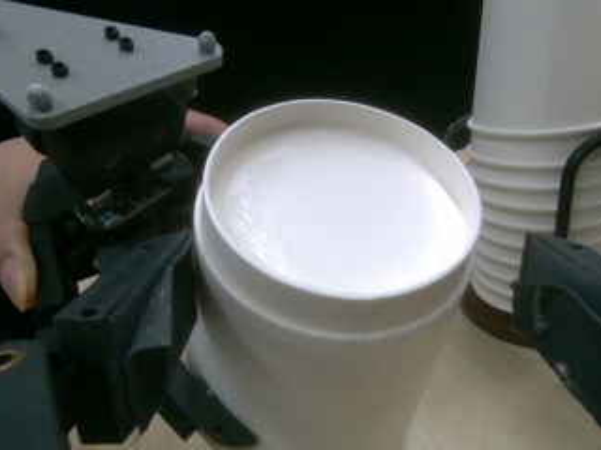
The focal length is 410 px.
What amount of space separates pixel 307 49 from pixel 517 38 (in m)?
0.912

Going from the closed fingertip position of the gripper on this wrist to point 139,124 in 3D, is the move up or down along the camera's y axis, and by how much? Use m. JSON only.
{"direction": "up", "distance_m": 0.040}

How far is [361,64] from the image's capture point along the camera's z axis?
1.063 m

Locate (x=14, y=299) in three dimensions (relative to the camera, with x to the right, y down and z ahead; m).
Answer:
(-0.094, 0.024, 0.137)

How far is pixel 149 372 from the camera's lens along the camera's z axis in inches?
2.76

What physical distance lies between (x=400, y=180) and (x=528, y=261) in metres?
0.035

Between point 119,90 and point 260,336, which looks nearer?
point 260,336

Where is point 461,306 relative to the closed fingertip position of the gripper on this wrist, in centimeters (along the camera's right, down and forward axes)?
(10.0, 4.9, 17.1)

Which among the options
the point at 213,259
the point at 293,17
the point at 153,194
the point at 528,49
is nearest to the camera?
the point at 213,259

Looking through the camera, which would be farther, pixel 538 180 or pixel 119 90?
pixel 538 180

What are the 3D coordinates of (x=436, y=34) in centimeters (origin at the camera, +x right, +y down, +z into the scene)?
(36.3, -50.7, 106.7)

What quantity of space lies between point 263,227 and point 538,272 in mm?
61

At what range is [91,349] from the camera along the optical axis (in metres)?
0.062

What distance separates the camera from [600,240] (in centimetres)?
21.5

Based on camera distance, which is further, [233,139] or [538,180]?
[538,180]

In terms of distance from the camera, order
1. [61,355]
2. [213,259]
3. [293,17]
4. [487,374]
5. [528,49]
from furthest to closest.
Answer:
1. [293,17]
2. [487,374]
3. [528,49]
4. [213,259]
5. [61,355]

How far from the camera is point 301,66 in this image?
41.02 inches

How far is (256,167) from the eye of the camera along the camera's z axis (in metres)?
0.098

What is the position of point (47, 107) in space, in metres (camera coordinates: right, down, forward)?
(-0.062, -0.029, 0.103)

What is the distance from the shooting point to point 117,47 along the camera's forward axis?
0.391 feet

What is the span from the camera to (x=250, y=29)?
38.90 inches

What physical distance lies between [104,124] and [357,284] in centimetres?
9.1

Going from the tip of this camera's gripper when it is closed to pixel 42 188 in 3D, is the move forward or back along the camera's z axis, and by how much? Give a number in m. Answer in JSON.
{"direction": "forward", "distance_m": 0.039}

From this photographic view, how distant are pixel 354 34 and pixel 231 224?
1.076 m

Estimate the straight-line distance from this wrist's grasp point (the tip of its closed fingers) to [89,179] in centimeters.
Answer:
8.6

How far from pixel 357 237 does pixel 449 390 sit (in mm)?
182

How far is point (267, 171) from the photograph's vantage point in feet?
0.320
